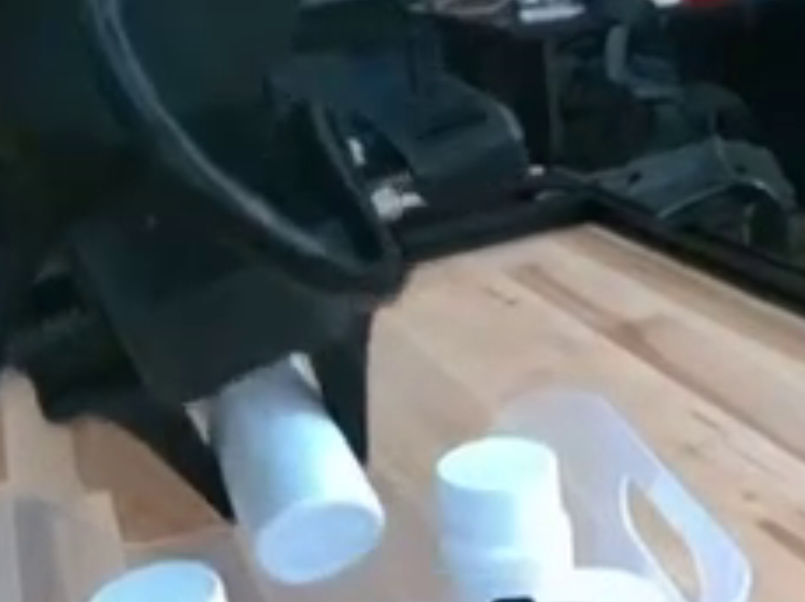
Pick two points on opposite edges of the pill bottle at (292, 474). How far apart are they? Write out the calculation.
Actual span ≈ 3.7 cm
Endpoints: (231, 505), (347, 447)
Span in the image = √((347 - 231)² + (505 - 447)²) = 130 px
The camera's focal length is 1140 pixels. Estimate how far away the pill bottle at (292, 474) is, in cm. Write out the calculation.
Depth = focal length × actual span / span in the image = 1140 × 3.7 / 130 = 32.4 cm
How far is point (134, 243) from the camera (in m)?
0.23
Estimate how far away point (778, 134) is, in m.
2.97
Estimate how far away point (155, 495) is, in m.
0.51
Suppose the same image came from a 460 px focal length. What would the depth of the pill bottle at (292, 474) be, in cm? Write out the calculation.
Depth = focal length × actual span / span in the image = 460 × 3.7 / 130 = 13.1 cm
